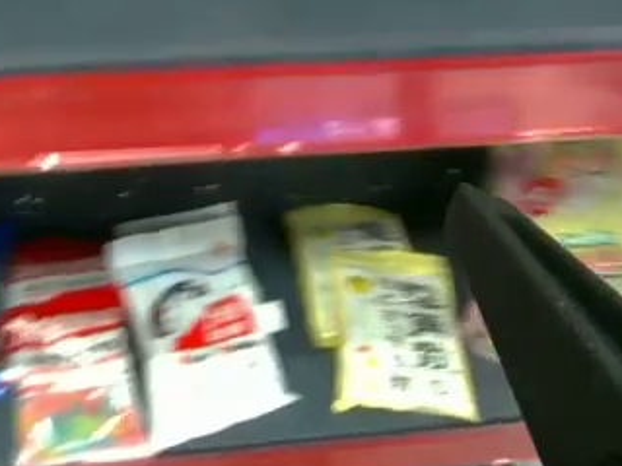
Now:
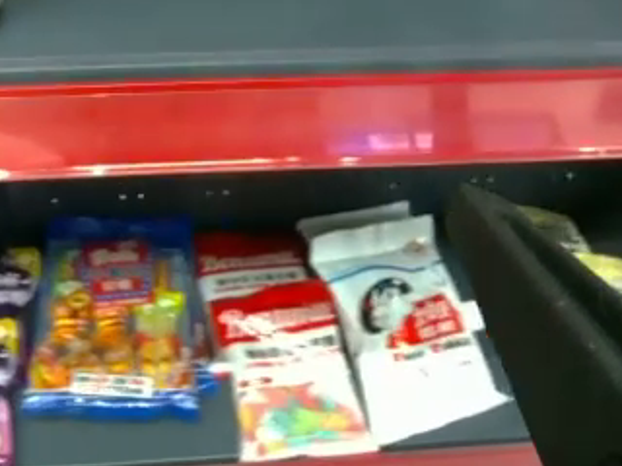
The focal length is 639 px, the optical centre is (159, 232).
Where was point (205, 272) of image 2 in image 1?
[15, 279]
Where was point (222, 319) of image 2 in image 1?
[12, 325]
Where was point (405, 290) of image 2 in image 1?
[201, 292]
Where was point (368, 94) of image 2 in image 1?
out of view
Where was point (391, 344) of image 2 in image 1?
[178, 347]
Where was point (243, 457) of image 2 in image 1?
[17, 465]
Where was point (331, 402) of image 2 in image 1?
[110, 408]
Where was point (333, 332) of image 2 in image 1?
[117, 337]
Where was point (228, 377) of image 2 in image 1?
[13, 384]
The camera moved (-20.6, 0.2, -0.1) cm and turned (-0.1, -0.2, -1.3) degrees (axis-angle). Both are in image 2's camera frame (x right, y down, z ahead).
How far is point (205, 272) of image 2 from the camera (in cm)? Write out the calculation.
Match in image 1: (15, 279)
Lens distortion: small
With the camera's turn undone = (15, 279) rotated by (0.1, 0.2, 1.3) degrees = (16, 275)
Disparity in x = 16 - 205 = -189 px
Pixels from centre = 16 - 159 = -143 px
Depth = (focal length * move right - pixels from centre * move ahead) / disparity = (639 * (-20.6) - (-143) * (-0.1)) / (-189) = (-13163.4 - 14.3) / (-189) = -13177.7 / (-189) = 69.7 cm
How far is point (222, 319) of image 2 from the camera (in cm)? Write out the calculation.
Match in image 1: (12, 325)
Lens distortion: small
With the camera's turn undone = (12, 325) rotated by (0.1, 0.2, 1.3) degrees = (12, 320)
Disparity in x = 12 - 222 = -210 px
Pixels from centre = 12 - 159 = -147 px
Depth = (focal length * move right - pixels from centre * move ahead) / disparity = (639 * (-20.6) - (-147) * (-0.1)) / (-210) = (-13163.4 - 14.7) / (-210) = -13178.1 / (-210) = 62.8 cm
